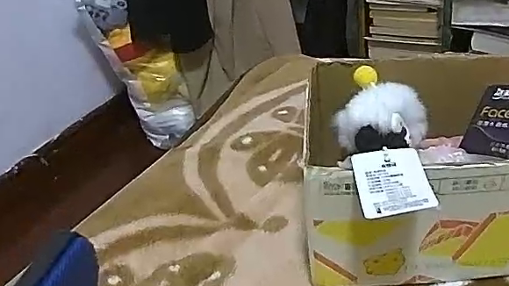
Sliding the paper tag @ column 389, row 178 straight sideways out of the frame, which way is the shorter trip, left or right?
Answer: right
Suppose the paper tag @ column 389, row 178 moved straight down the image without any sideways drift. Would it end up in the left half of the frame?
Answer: no
